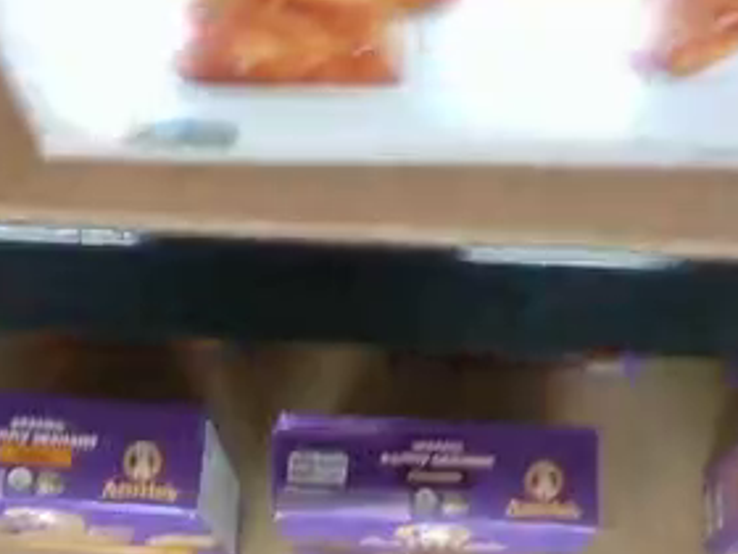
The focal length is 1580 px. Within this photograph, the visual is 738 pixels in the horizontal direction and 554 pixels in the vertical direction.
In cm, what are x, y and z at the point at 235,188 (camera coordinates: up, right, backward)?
(1.2, -1.9, -22.7)

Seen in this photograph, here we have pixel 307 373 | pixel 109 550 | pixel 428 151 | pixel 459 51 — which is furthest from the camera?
pixel 307 373

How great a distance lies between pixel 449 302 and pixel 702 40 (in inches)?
3.49

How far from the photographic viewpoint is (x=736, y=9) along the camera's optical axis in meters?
0.172

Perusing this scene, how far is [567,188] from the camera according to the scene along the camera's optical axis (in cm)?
22.4

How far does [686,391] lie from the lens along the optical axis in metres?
0.875

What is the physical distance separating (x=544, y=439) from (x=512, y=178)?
18.01 inches

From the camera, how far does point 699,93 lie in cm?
19.4

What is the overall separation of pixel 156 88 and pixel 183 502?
480 mm

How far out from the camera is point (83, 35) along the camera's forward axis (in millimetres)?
191

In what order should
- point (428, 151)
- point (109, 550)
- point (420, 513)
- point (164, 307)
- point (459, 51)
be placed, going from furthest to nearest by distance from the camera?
point (109, 550) → point (420, 513) → point (164, 307) → point (428, 151) → point (459, 51)

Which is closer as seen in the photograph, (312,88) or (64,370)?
(312,88)

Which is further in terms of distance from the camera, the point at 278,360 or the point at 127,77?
the point at 278,360

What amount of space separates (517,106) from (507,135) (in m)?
0.011

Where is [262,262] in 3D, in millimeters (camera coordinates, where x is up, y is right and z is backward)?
(2, -16, -247)

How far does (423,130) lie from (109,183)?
4.8 cm

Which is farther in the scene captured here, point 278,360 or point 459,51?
point 278,360

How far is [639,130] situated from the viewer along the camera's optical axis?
0.206 meters

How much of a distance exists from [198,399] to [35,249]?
2.094 ft

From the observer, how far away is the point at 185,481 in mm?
667

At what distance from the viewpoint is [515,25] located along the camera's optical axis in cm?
17.8

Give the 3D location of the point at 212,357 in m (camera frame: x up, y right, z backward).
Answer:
(-0.044, -0.086, -0.878)

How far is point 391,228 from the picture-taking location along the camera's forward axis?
0.743ft
